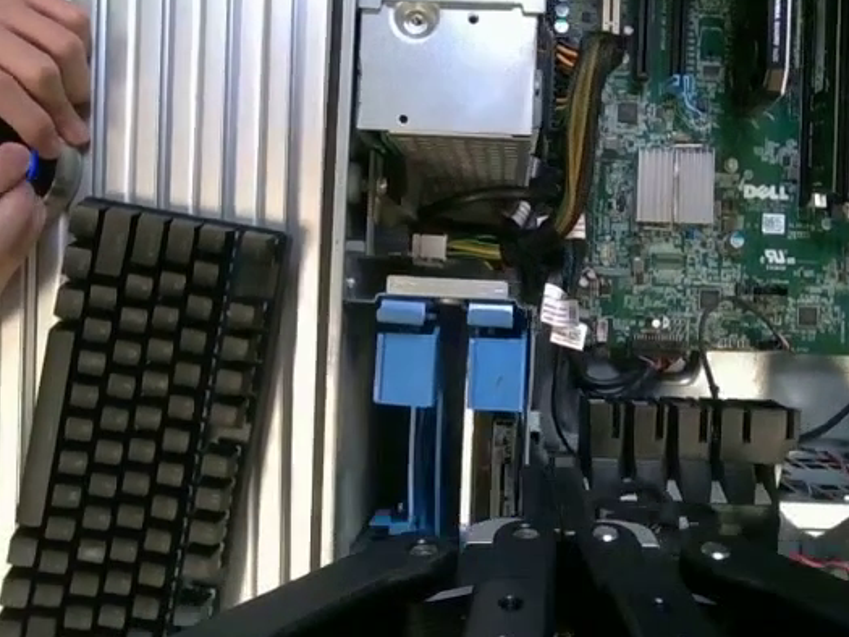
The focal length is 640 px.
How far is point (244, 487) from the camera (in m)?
0.379
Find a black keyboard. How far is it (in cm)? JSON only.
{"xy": [160, 343], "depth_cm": 35.8}
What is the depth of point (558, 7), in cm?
36.4
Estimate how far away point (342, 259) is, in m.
0.220
